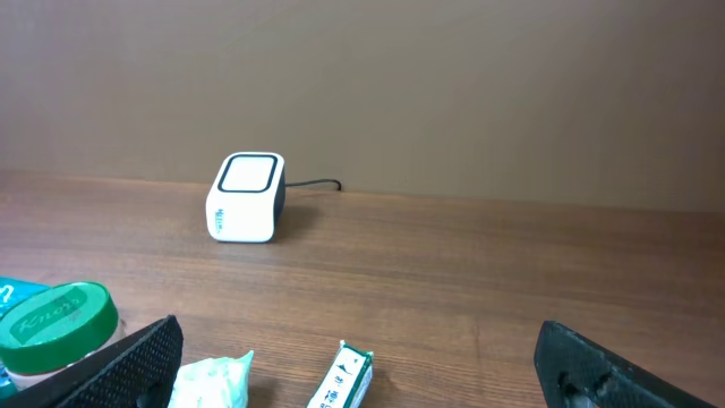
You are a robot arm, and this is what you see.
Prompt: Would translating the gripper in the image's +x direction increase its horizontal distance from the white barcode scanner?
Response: yes

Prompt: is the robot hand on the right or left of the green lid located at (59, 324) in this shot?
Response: right

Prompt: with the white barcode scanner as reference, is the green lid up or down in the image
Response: down

